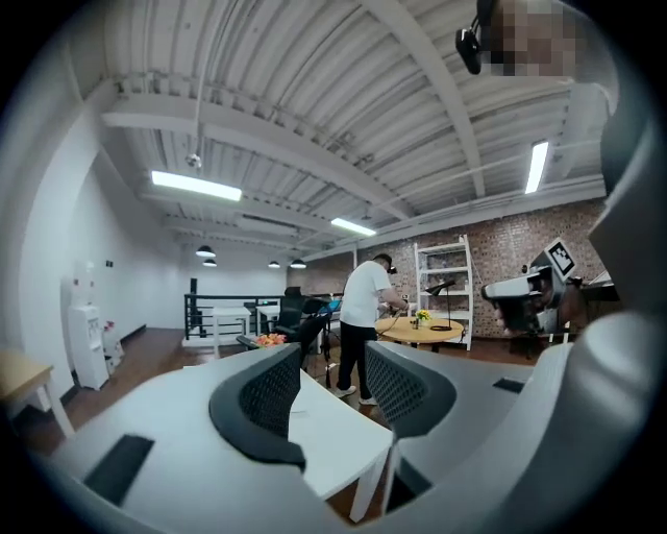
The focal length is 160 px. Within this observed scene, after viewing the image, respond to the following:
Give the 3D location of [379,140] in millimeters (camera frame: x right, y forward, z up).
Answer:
(613, 1690, 1604)

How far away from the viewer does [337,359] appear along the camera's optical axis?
2.381 meters

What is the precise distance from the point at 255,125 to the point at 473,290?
4.572 m

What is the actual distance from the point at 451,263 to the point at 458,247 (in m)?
0.509

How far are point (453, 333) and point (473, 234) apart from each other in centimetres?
287.4

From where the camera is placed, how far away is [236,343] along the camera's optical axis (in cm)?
284.5

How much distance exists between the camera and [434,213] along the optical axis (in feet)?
9.659

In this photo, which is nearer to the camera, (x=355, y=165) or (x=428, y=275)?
(x=355, y=165)

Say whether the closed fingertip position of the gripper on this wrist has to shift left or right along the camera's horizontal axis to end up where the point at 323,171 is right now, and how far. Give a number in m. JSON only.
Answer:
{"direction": "left", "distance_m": 0.126}

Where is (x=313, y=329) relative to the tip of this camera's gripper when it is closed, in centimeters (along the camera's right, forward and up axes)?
(-15.1, 99.6, -42.9)

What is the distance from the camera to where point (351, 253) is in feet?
17.454

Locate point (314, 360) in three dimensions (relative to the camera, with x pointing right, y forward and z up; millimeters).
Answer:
(-309, 2392, -1626)

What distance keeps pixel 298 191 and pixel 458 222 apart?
362.7cm

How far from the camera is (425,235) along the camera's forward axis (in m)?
3.687

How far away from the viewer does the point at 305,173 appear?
2376 mm

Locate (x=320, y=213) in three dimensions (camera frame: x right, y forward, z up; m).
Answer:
(-0.313, 3.942, 1.304)

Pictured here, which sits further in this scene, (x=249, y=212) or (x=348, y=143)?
(x=249, y=212)

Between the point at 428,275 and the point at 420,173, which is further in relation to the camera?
the point at 428,275

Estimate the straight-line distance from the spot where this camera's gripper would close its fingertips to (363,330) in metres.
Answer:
1.301

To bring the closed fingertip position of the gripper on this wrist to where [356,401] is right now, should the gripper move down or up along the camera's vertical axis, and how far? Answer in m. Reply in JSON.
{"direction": "down", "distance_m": 1.427}

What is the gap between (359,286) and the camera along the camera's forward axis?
134.9 cm

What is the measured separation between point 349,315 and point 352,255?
406.8 cm

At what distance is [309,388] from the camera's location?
1.829 feet

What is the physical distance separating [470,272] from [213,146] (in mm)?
4543

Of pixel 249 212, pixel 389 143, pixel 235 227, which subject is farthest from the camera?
pixel 235 227

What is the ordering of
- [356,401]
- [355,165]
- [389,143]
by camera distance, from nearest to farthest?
[356,401] → [389,143] → [355,165]

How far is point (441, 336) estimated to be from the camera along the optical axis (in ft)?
3.814
